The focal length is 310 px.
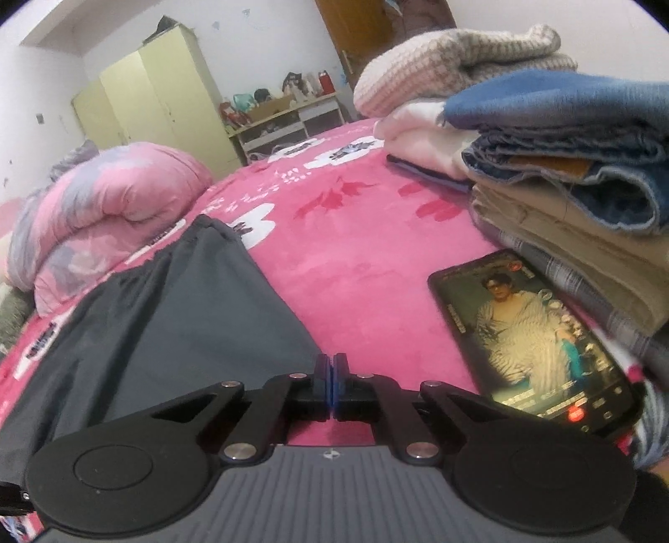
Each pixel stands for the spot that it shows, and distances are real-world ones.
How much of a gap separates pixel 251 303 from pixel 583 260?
249mm

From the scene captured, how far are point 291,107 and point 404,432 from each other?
2.249 meters

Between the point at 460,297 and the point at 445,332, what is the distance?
26mm

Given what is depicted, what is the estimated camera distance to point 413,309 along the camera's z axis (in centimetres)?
20.9

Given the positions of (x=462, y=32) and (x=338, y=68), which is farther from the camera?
(x=338, y=68)

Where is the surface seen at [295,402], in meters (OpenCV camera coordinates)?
(-0.011, 0.035, 0.090)

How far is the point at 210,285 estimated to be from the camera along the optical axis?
32.6cm

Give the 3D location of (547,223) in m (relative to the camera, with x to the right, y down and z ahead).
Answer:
(0.129, -0.038, 0.154)

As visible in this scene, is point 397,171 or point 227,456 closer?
point 227,456

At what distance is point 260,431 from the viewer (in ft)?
0.204

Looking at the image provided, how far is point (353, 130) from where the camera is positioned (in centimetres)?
101.1

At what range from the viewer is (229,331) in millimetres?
247

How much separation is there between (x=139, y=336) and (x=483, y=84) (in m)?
0.401

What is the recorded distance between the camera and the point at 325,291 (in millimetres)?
264

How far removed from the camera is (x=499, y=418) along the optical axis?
6.5 centimetres

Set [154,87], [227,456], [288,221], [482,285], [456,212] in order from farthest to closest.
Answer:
[154,87] > [288,221] > [456,212] > [482,285] > [227,456]

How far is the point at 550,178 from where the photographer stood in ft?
0.400

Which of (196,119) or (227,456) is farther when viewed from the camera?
(196,119)

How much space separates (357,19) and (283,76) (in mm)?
732

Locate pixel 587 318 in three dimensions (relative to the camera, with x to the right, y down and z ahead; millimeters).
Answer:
(141, 18, 131)

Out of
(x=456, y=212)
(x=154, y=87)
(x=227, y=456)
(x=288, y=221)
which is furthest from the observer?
(x=154, y=87)

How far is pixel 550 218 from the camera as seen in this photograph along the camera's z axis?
15.0 cm

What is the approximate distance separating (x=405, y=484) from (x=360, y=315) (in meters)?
0.177
